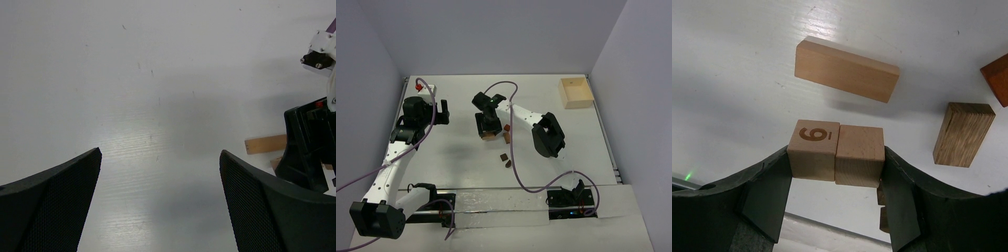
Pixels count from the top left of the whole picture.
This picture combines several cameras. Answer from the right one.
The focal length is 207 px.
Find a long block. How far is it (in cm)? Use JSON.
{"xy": [845, 69], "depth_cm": 14.8}
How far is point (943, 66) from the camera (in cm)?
14.7
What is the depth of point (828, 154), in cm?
12.5
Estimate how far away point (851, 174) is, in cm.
13.3
